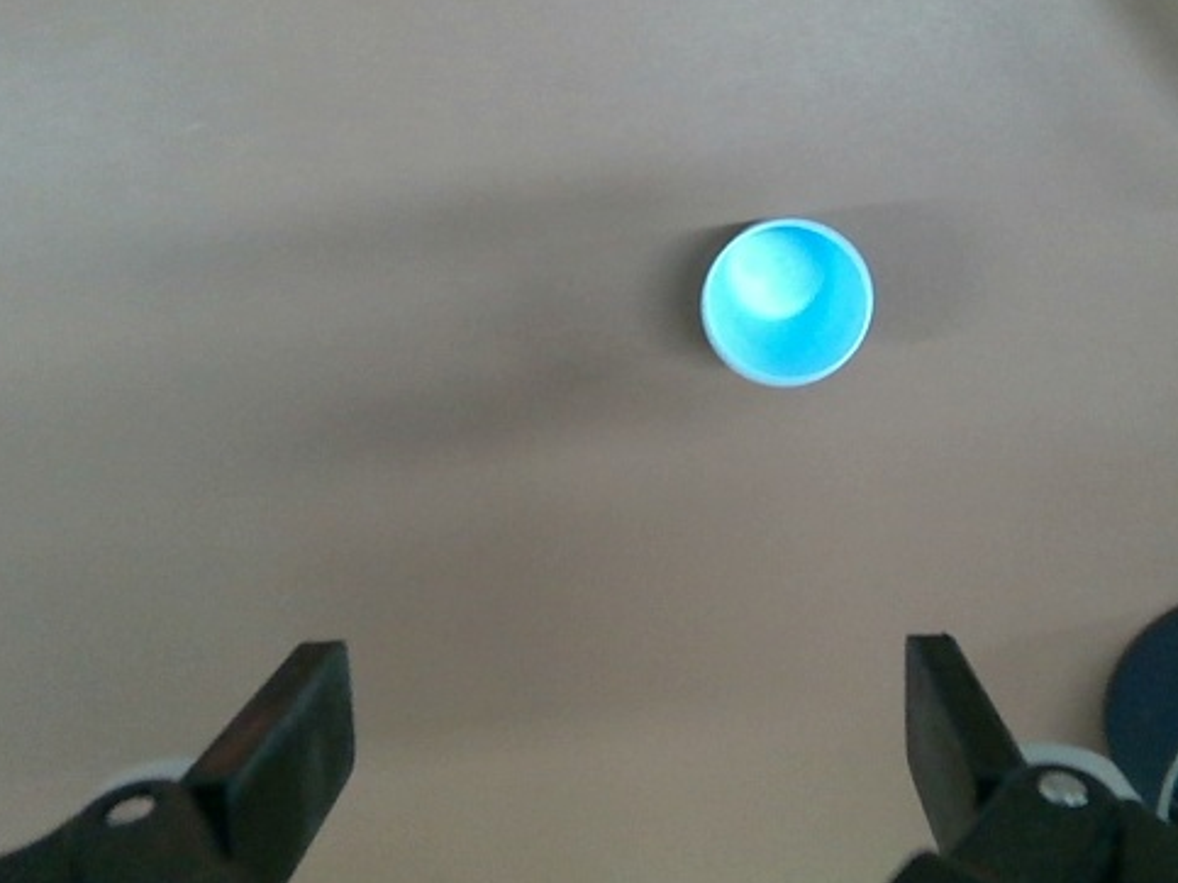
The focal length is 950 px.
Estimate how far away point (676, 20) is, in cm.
48.1
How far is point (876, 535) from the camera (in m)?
0.541
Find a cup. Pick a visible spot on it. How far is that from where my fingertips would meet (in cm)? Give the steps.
Where the fingertips would meet: pixel (631, 649), depth ≈ 16.4 cm
Cup: pixel (788, 291), depth ≈ 50.1 cm
Ahead = object depth − fingertip depth = 50.1 − 16.4 = 33.7 cm
Right of the fingertips ≈ 6.1 cm
Down from the fingertips ≈ -6.8 cm
Straight-line distance = √(ahead² + right² + down²) = √(33.7² + 6.1² + (-6.8)²) = 34.9 cm
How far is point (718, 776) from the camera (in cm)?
58.0
